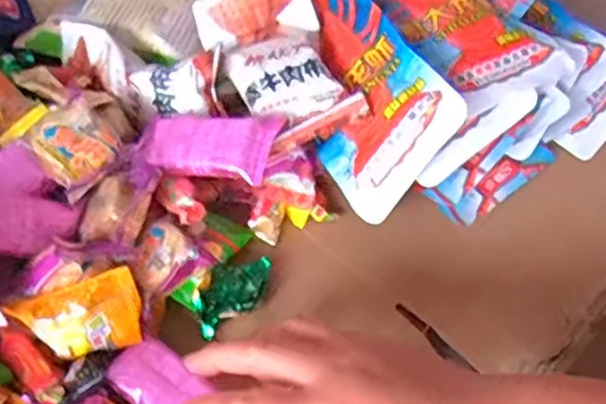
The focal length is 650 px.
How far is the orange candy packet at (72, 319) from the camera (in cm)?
35.1
